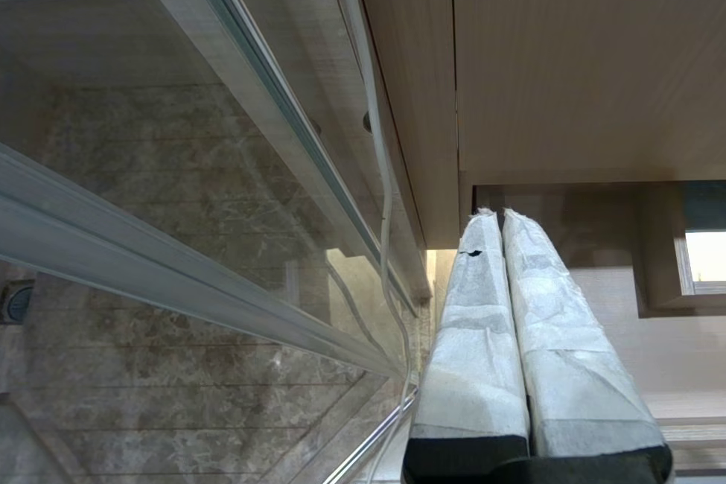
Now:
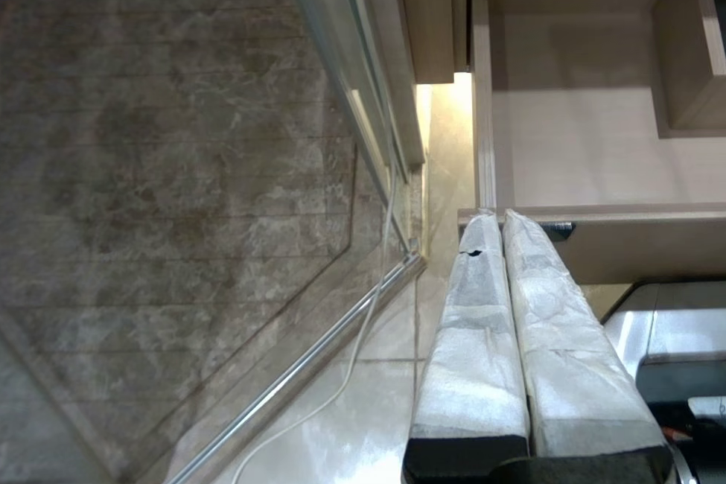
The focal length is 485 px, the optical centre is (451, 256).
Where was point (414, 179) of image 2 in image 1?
[422, 311]
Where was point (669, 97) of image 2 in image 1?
[648, 283]
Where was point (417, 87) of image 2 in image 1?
[424, 251]
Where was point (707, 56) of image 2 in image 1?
[676, 275]
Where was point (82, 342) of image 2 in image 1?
[126, 465]
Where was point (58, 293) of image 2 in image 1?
[103, 416]
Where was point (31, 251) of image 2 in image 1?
[78, 375]
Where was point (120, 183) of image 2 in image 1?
[157, 309]
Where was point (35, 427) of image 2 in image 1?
out of view
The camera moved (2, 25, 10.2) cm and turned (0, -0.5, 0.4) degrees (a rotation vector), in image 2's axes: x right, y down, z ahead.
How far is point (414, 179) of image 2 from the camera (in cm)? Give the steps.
Same point in image 1: (422, 311)
Lens distortion: small
Without the rotation = (422, 311) rotated by (0, 0.5, -0.4) degrees = (427, 311)
Parallax in y = 311 - 179 = 132 px
Pixels from centre = 311 - 256 = 55 px
Depth = (focal length × move down - pixels from centre × move ahead) / parallax = (485 × 25 - 55 × 10.2) / 132 = (12125 - 561) / 132 = 11564 / 132 = 87.6 cm
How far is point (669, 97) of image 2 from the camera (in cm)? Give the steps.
Same point in image 1: (648, 283)
Lens distortion: small
Without the rotation = (648, 283) rotated by (0, 0.5, -0.4) degrees = (653, 282)
Parallax in y = 282 - 97 = 185 px
Pixels from centre = 282 - 256 = 26 px
Depth = (focal length × move down - pixels from centre × move ahead) / parallax = (485 × 25 - 26 × 10.2) / 185 = (12125 - 265.2) / 185 = 11859.8 / 185 = 64.1 cm
